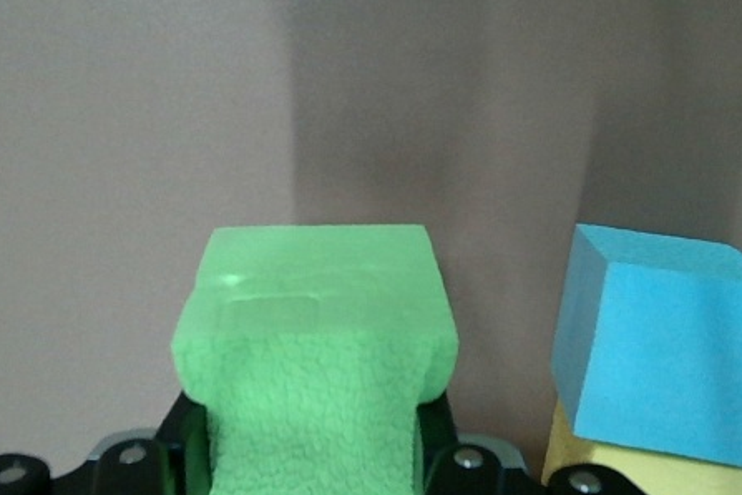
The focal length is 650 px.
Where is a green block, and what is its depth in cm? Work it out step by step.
Location: (316, 329)
Opposite edges: (192, 398), (439, 393)
Span in pixels = sqrt((439 - 192)**2 + (398 - 393)**2) = 247 px
Physical span ~ 5.4 cm
Depth = focal length * physical span / span in pixels = 650 * 5.4 / 247 = 14.2 cm
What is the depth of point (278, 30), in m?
0.24
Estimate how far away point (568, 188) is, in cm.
25.1
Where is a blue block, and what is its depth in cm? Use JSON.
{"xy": [674, 334], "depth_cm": 19.9}
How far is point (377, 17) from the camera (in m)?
0.24
